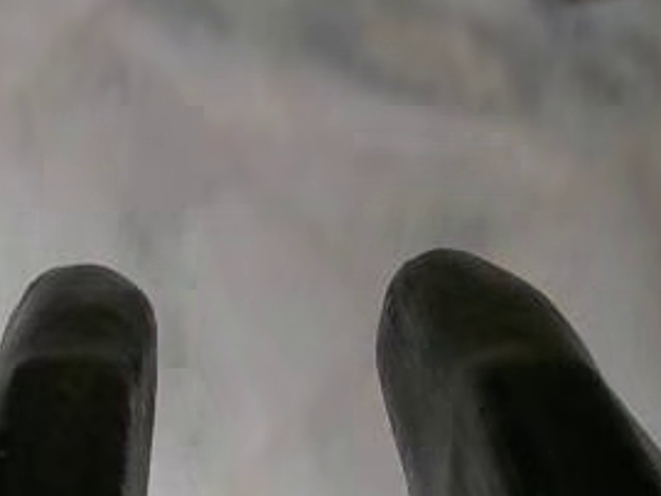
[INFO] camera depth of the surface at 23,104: 75.2 centimetres
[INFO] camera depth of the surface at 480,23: 76.4 centimetres
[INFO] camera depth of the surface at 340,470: 69.0 centimetres
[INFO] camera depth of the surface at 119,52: 75.7 centimetres
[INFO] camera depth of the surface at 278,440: 69.4 centimetres
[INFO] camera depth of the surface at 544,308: 8.9 centimetres
